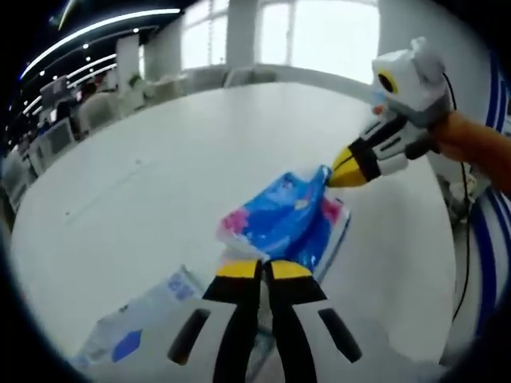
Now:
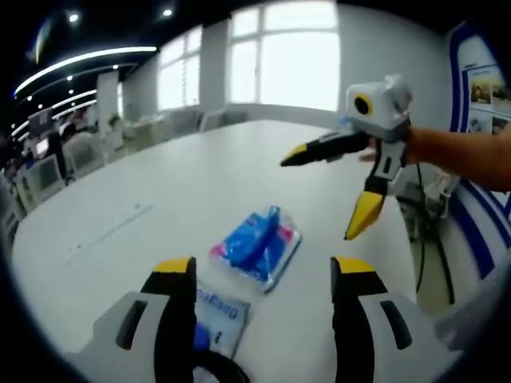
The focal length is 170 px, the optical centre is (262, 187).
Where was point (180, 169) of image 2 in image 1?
[197, 119]
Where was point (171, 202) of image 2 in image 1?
[179, 153]
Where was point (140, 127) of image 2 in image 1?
[161, 85]
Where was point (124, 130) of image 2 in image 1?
[145, 89]
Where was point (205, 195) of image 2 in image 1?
[223, 147]
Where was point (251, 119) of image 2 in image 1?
[281, 80]
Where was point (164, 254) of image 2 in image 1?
[156, 222]
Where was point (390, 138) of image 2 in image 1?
moved
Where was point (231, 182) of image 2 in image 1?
[258, 134]
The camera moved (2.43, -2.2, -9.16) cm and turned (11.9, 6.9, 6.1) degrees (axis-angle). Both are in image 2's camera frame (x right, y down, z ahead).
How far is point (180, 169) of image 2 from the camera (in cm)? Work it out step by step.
Match in image 1: (197, 119)
Lens distortion: too large to triangulate
Depth ~ 54.2 cm
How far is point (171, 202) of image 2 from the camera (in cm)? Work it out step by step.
Match in image 1: (179, 153)
Lens distortion: too large to triangulate
Depth ~ 36.9 cm
